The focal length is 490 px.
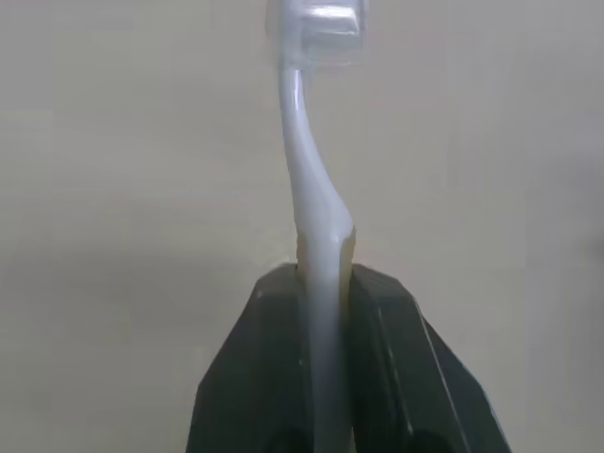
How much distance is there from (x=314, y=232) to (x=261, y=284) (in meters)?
0.019

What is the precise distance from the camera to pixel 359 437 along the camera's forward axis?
0.067 m

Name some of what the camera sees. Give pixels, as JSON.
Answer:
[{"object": "toothbrush", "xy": [309, 186]}]

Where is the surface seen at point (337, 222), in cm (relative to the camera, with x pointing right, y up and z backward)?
(0.7, 0.1, -9.2)

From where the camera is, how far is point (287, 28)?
114 mm

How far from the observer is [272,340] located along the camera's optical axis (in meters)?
0.064

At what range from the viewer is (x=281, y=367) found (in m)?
0.060

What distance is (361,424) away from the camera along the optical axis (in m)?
0.067

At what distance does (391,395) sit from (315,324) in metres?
0.024

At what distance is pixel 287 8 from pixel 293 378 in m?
0.089

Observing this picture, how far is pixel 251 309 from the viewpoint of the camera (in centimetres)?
7.0

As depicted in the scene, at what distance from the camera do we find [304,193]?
9.7cm

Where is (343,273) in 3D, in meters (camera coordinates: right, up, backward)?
(0.007, -0.009, -0.087)

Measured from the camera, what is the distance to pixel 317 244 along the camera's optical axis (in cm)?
8.9
